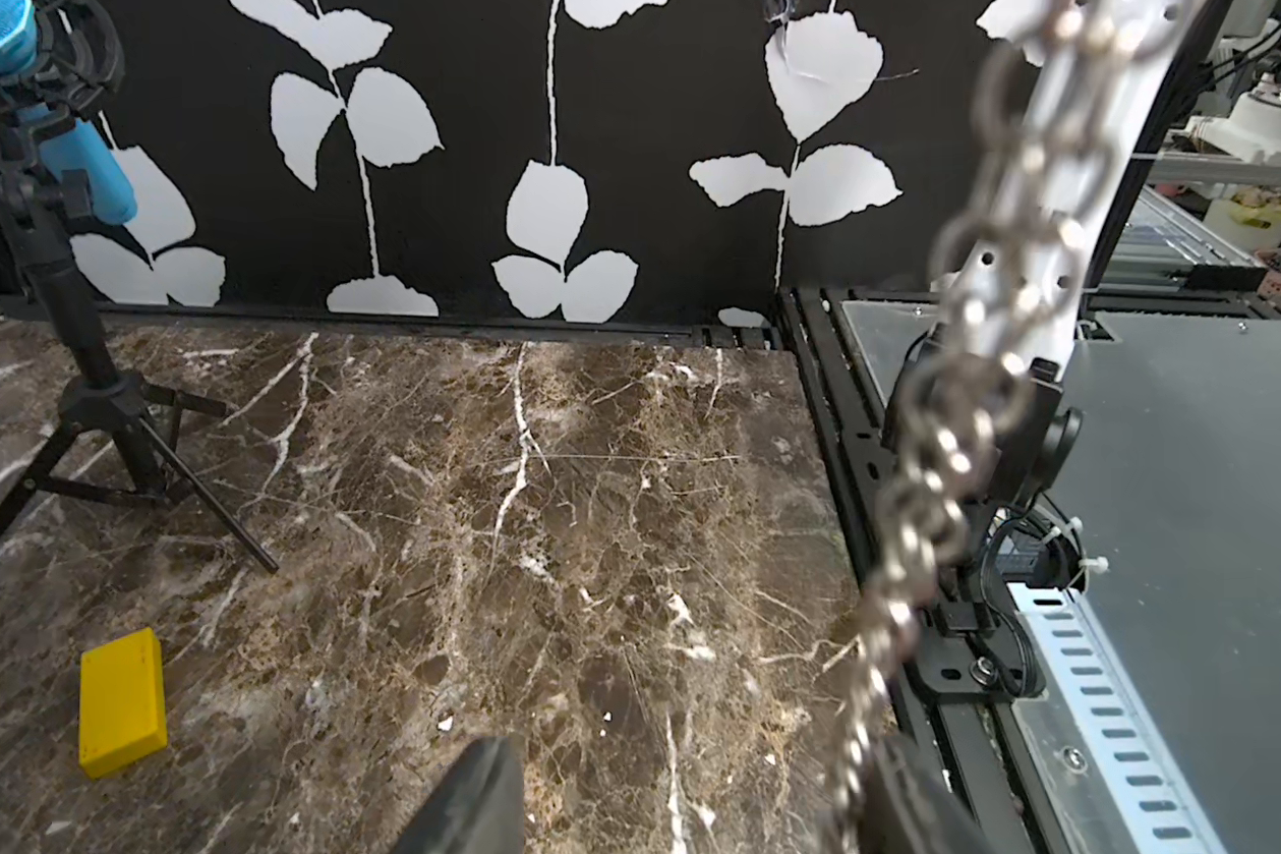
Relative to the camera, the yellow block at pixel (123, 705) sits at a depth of 0.318 metres.
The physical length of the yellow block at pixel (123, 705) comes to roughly 0.059 metres.
